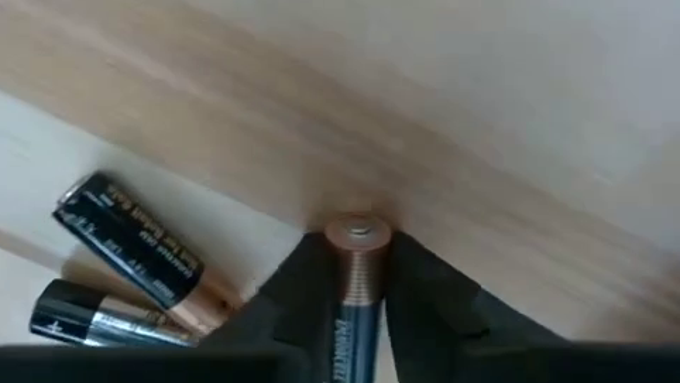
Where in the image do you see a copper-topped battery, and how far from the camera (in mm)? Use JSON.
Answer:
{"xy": [351, 300], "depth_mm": 95}

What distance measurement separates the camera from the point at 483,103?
8.6 cm

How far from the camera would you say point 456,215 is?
3.86 inches

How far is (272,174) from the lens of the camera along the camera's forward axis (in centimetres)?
9.1

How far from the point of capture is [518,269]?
107 mm

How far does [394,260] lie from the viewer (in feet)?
0.300

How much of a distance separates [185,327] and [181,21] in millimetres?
68

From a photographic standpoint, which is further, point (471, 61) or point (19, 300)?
point (19, 300)

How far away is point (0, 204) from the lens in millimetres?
91

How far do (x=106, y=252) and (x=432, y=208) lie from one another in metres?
0.069

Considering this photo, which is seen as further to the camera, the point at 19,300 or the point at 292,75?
the point at 19,300

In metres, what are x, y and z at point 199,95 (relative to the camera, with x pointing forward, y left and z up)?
(0.082, 0.026, 0.017)

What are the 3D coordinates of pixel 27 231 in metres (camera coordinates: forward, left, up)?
(0.095, 0.068, -0.009)

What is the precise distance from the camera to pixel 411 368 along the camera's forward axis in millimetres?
81

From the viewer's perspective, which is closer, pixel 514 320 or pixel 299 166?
pixel 514 320

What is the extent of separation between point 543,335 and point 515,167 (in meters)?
0.038

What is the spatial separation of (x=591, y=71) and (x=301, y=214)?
0.060m

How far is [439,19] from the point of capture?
0.254 feet
